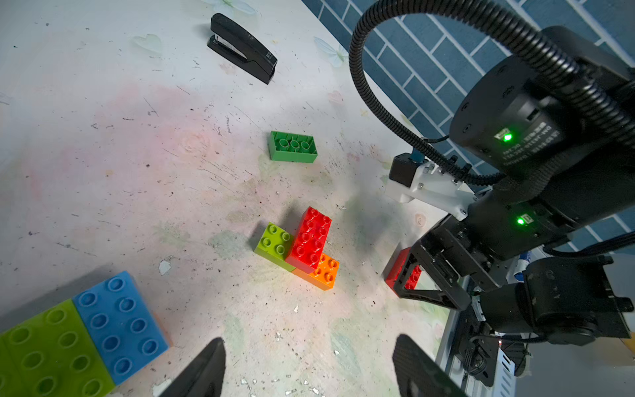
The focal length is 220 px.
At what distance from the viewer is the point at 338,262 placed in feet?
0.874

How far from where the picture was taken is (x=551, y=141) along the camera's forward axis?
0.117 m

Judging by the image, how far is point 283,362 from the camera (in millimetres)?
220

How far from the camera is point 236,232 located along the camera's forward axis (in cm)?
24.8

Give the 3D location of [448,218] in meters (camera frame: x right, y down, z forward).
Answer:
(0.135, 0.006, 0.217)

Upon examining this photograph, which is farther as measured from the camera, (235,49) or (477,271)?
(235,49)

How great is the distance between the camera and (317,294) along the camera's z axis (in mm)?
260

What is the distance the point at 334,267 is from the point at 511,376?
1.131 feet

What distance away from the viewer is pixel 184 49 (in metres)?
0.314

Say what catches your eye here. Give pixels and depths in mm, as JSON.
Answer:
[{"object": "blue brick", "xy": [116, 326], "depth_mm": 152}, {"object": "orange brick", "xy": [322, 273], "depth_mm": 251}, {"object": "lime brick", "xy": [274, 240], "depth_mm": 243}, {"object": "green brick", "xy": [293, 147], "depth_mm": 301}]

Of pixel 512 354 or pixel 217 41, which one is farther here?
pixel 512 354

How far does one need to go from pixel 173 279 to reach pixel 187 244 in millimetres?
32

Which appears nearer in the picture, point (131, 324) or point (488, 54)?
point (131, 324)

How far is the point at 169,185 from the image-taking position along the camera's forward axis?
0.779 feet

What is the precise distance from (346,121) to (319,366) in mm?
356

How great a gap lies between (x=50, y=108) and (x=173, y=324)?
0.234m

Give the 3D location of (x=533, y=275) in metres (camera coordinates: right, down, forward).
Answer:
(0.289, 0.076, 0.287)

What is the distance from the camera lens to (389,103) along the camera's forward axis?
0.505 m
